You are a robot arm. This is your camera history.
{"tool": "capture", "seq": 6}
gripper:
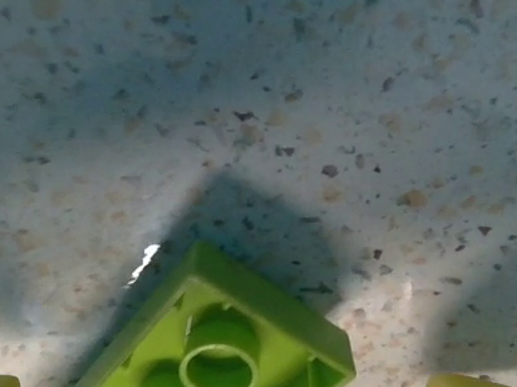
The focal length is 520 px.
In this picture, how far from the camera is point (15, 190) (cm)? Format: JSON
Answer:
{"estimate_cm": 8.5}
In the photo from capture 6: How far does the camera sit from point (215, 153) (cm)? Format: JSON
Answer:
{"estimate_cm": 8.1}
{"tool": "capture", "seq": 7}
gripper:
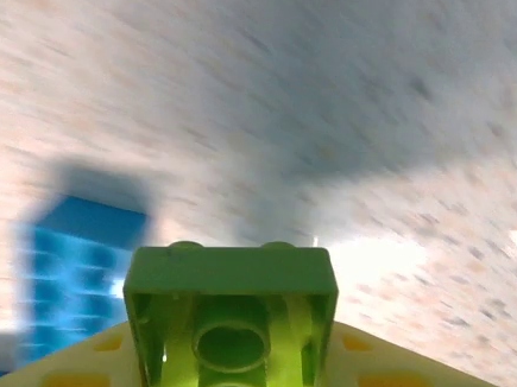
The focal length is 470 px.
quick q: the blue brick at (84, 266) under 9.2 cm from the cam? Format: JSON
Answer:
{"estimate": false}
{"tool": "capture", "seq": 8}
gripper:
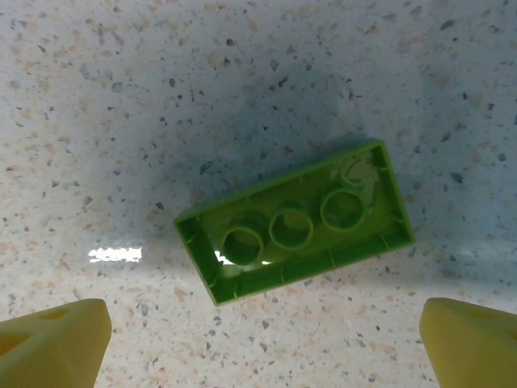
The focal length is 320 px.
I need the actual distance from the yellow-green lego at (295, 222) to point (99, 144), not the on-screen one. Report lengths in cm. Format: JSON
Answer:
{"estimate_cm": 6.9}
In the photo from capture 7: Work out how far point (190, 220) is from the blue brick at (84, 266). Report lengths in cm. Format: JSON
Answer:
{"estimate_cm": 3.2}
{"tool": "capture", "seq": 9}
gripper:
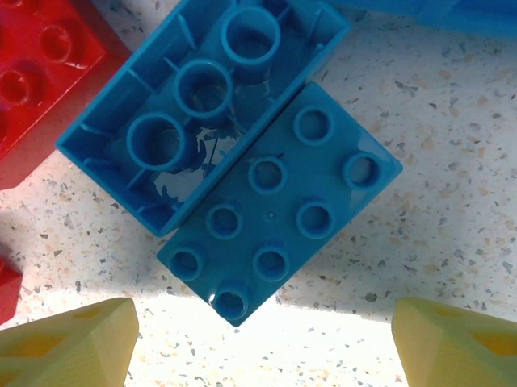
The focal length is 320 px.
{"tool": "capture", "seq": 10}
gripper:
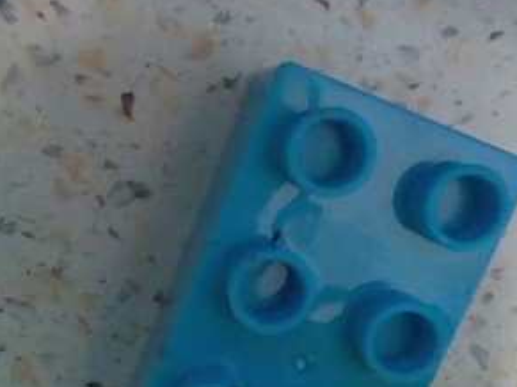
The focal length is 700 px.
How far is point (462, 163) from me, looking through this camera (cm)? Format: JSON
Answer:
{"estimate_cm": 7.8}
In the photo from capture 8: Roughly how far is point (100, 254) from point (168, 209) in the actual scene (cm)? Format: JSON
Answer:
{"estimate_cm": 3.3}
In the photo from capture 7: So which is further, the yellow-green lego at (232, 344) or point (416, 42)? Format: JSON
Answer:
{"estimate": "point (416, 42)"}
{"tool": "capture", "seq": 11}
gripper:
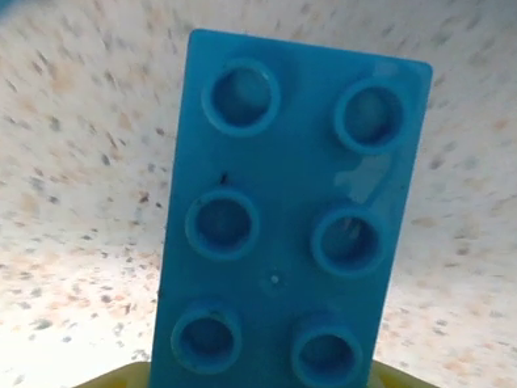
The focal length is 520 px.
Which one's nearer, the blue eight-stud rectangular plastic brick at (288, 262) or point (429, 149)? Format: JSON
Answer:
{"estimate": "blue eight-stud rectangular plastic brick at (288, 262)"}
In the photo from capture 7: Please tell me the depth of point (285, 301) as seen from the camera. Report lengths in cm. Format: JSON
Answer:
{"estimate_cm": 6.8}
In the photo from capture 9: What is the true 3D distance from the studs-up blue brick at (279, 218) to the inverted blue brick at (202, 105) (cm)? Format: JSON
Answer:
{"estimate_cm": 3.6}
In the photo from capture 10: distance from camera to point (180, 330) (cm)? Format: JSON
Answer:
{"estimate_cm": 7.9}
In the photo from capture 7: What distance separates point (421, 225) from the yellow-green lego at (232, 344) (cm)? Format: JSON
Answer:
{"estimate_cm": 7.1}
